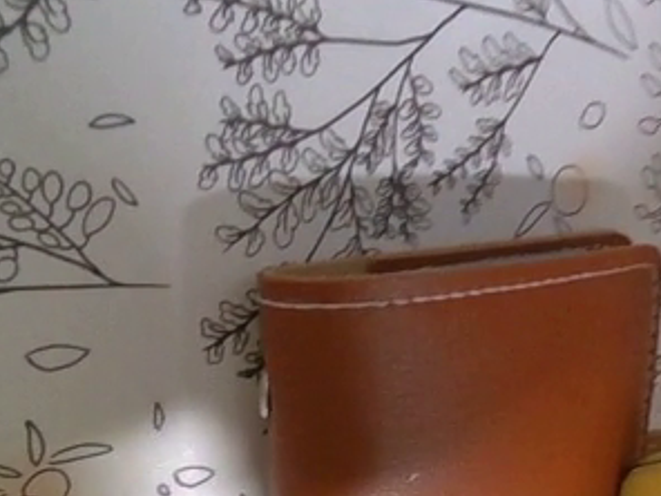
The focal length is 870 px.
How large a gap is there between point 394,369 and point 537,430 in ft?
0.09

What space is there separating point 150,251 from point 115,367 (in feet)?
0.05

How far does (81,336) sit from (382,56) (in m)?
0.06

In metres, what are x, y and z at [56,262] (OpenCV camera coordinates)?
(-0.030, 0.002, 0.104)

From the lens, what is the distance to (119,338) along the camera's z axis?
109mm

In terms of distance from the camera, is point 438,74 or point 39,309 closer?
point 39,309

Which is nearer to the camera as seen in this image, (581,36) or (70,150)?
(70,150)

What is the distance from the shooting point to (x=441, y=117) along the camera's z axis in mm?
132

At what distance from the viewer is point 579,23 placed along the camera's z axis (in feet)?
0.48

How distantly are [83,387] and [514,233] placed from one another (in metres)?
0.07

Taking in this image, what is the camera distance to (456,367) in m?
0.11

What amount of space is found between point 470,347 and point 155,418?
41 millimetres

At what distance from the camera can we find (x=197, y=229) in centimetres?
11.3

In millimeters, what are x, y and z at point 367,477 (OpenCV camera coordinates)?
(5, 29, 111)

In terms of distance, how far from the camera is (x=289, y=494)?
11.2 cm

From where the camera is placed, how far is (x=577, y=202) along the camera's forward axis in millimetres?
150

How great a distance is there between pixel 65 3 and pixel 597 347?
0.276ft

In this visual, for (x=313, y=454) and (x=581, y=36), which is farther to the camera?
(x=581, y=36)

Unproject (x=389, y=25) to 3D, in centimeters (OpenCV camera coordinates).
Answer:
(0.9, -3.1, 12.5)

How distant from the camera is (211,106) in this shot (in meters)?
0.11

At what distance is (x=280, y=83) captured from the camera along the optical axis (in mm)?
117
